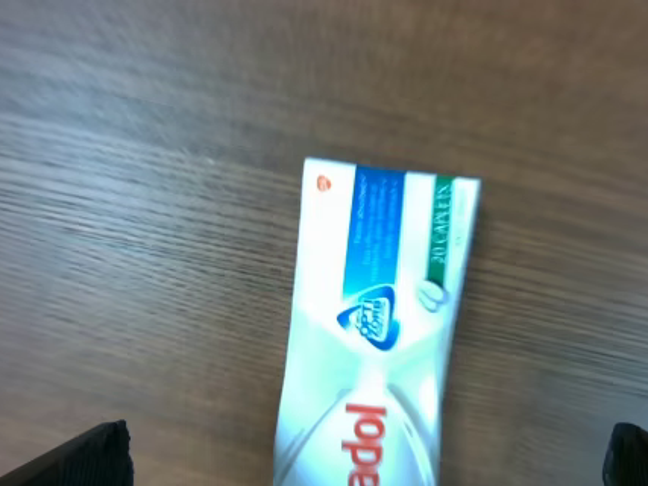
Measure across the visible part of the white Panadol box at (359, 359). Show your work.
Actual size ≈ 4.5 cm
Edges: (287, 352), (444, 368)
Size in the image = √((444 - 287)² + (368 - 352)²) = 158 px
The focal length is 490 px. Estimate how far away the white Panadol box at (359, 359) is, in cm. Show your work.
Distance from the camera = focal length × actual size / size in the image = 490 × 4.5 / 158 = 14.0 cm
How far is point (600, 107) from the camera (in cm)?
17.6
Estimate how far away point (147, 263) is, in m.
0.162
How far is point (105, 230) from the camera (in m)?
0.161
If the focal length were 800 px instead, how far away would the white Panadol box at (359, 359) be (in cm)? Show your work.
Distance from the camera = focal length × actual size / size in the image = 800 × 4.5 / 158 = 22.8 cm
